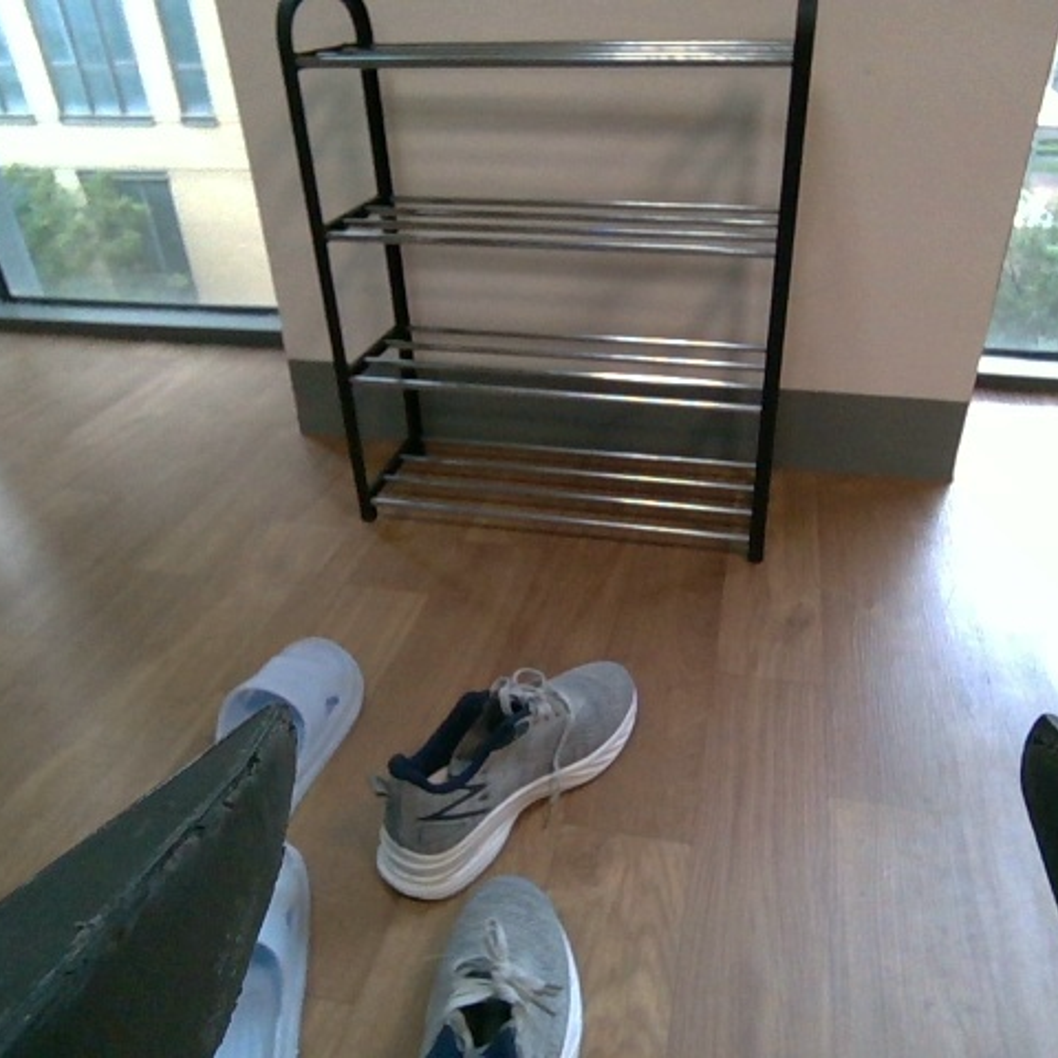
Q1. Do you think the shoe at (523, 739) is narrow enough for the gripper fingers if they open to 200 mm? Answer in JSON.
A1. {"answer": true}

Q2. Considering the location of the shoe at (523, 739), what displacement along the camera's left/right, up/down and forward/back would the rack at (600, 490) need to reach it? Give it in millimetres. Count right and up and forward as positive. Answer in JSON.
A2. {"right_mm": -67, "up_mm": -220, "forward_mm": -469}

